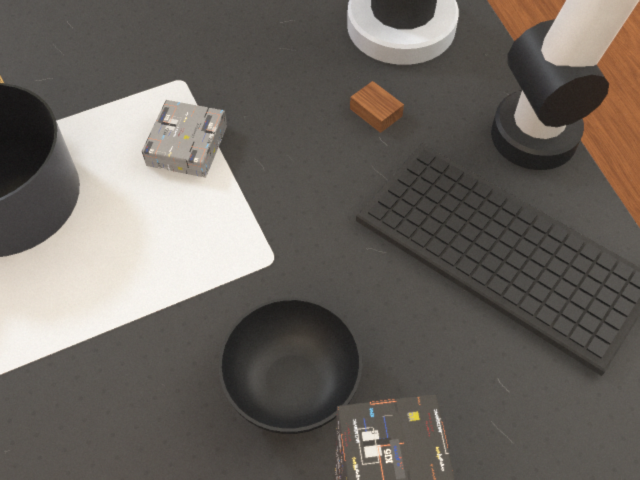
1. Camera distance of the block @ x=376, y=106 in cm? Digits only.
91.0
2. Camera distance of the box @ x=185, y=138 in cm? Digits only.
87.4
3. Camera distance of the surface at x=53, y=234 in cm? Digits only.
84.0
4. Camera distance of the surface at x=304, y=79 in cm? Digits only.
96.2
